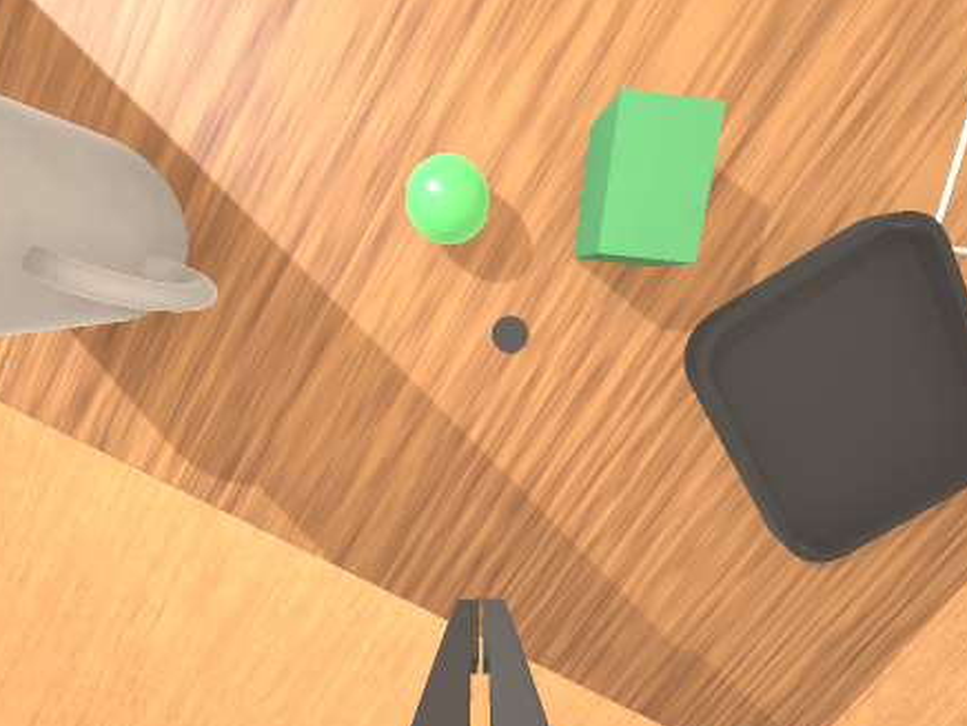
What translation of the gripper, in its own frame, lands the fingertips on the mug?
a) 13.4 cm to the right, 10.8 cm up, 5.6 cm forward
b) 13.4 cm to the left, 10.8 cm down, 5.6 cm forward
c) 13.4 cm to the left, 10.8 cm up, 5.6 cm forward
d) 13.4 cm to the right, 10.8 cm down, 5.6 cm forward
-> c)
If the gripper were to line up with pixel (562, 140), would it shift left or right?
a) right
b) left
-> a)
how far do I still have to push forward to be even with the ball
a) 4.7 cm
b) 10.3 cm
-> b)
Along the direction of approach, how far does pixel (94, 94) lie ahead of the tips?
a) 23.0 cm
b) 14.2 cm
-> b)
